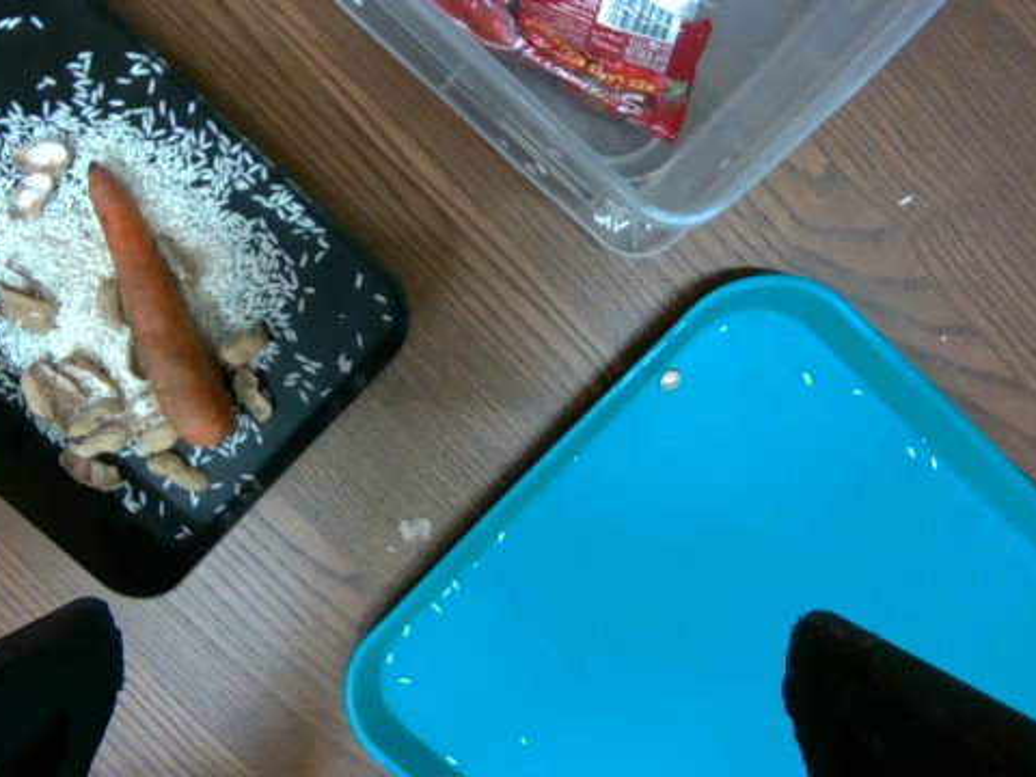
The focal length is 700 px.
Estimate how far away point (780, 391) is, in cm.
31.4
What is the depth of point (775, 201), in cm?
30.3
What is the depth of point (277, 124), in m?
0.307
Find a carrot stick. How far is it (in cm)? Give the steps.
Position in the image: (182, 370)
Edge pixels: (89, 171), (215, 442)
Size in the image = √((215 - 89)² + (442 - 171)²) = 299 px
Real size ≈ 13.2 cm
Depth = focal length × real size / size in the image = 700 × 13.2 / 299 = 30.9 cm
